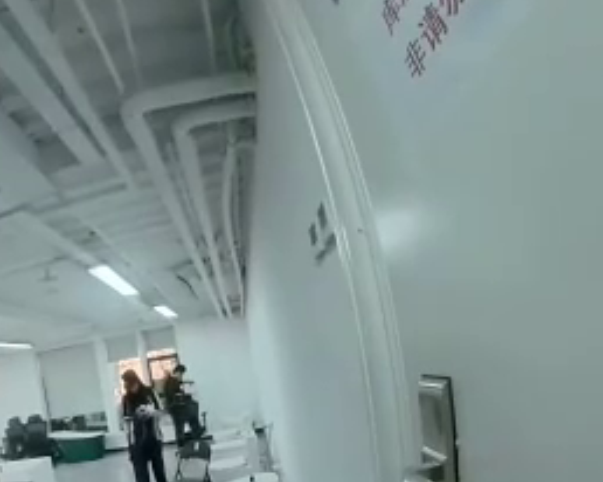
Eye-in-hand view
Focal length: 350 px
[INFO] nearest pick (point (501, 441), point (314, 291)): point (501, 441)
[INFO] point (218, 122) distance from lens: 168 centimeters
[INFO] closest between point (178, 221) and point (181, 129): point (181, 129)
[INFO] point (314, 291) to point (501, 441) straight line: 77 centimeters
